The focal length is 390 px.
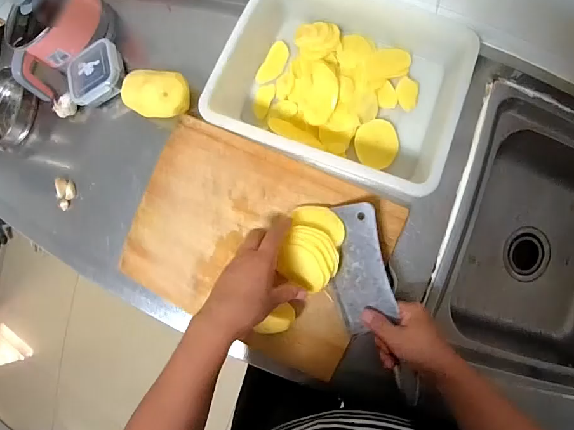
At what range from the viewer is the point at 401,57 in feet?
1.70

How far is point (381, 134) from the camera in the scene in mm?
503

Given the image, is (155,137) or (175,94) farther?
(155,137)

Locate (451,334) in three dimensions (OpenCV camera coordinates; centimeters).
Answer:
(23.6, 17.8, 51.6)

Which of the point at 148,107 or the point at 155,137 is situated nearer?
the point at 148,107

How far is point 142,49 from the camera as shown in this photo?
0.66 m

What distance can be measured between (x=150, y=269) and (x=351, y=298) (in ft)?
0.95

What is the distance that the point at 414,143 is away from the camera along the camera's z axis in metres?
0.51

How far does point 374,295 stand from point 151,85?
1.383ft

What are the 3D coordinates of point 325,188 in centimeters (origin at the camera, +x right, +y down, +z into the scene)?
(5.0, -3.5, 51.4)

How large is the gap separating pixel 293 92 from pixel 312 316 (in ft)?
1.01

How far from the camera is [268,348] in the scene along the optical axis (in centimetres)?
51.6

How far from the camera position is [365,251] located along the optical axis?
475mm

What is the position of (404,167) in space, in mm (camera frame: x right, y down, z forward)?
(160, -64, 512)

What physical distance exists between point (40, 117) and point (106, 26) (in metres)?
0.22

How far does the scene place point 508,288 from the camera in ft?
2.21

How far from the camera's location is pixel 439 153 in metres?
0.43

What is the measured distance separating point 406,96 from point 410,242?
20.3 centimetres

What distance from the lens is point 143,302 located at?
0.56m

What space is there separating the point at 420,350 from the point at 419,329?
0.03m
